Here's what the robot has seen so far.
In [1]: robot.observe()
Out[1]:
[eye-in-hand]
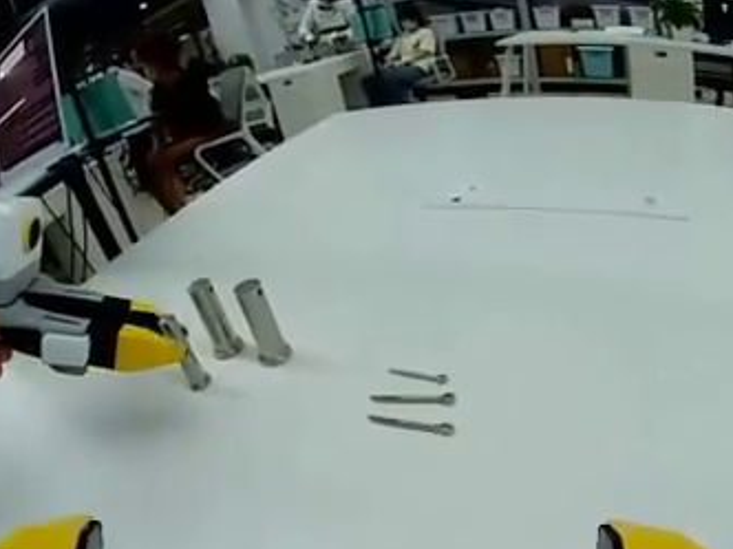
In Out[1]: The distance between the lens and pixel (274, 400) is 305 millimeters.
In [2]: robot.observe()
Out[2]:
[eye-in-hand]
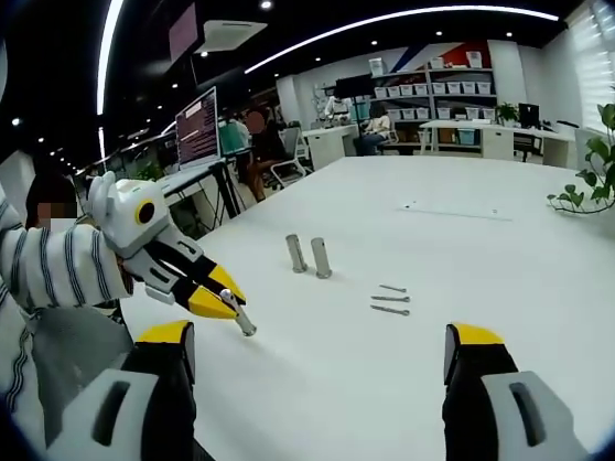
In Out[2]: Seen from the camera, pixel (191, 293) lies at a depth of 197 millimeters.
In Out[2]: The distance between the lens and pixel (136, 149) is 4191 millimeters.
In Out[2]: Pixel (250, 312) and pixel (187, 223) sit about 2470 millimeters from each other.
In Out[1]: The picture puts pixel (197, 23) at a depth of 5403 millimeters.
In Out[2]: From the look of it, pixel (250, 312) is 324 millimeters from the camera.
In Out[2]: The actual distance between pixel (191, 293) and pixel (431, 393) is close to 250 millimeters.
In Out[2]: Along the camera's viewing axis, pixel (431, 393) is 160 millimeters out.
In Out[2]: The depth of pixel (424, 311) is 254 millimeters.
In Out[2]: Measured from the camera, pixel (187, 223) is 2428 millimeters away.
